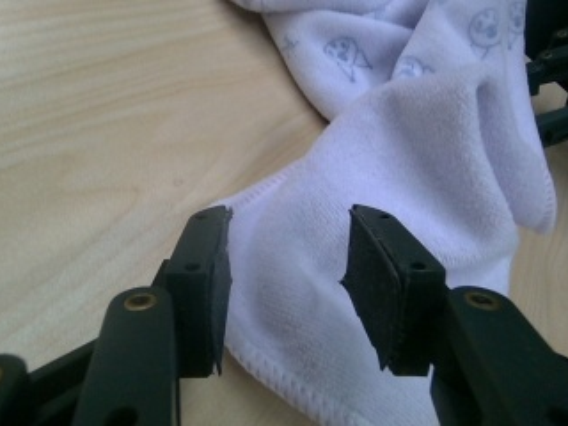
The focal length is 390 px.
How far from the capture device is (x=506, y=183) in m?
0.16

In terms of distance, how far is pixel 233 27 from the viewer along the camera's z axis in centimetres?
19.6

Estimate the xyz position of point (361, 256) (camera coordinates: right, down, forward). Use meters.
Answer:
(0.018, 0.010, 0.092)

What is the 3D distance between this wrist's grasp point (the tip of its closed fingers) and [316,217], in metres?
0.01

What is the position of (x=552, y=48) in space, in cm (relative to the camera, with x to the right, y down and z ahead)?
(17.8, -10.9, 27.1)

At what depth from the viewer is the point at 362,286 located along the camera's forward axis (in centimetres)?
9.1

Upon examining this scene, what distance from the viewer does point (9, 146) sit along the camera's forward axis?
0.11 metres

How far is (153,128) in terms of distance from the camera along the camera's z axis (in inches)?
5.49

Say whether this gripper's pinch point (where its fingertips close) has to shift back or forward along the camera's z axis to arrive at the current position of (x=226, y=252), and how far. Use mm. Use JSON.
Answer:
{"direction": "back", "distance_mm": 24}

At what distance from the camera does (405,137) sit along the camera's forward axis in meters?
0.14

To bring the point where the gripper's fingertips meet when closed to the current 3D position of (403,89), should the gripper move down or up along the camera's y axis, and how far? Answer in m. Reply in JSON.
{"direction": "up", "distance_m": 0.050}

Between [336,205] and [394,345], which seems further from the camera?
[336,205]

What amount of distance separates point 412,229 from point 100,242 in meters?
0.10

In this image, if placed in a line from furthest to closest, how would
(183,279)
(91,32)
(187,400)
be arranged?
(91,32) > (187,400) > (183,279)

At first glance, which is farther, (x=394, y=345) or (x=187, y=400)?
(x=187, y=400)

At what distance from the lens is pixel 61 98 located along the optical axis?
0.13 metres

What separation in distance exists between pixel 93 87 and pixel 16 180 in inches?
1.86

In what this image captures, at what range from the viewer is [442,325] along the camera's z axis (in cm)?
7.2

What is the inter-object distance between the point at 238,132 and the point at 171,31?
0.06 meters

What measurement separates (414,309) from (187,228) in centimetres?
5.2

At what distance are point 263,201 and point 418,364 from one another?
69 millimetres

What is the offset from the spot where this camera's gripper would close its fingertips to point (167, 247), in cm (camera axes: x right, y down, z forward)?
(-3.7, 0.3, 0.6)

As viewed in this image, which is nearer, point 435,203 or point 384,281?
point 384,281

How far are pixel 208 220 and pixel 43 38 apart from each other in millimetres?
107

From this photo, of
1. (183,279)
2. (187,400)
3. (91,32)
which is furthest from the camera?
(91,32)

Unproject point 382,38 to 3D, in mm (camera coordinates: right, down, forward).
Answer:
(48, -87, 195)

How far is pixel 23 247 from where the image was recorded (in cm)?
9.9
